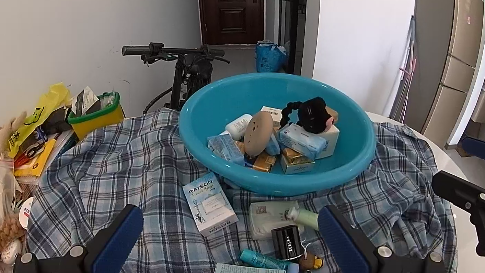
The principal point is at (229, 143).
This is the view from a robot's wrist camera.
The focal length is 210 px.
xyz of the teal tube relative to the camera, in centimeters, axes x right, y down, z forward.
(3.7, 14.3, 23.7)
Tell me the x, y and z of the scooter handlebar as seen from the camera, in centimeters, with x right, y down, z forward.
(-22.9, -34.6, 71.4)
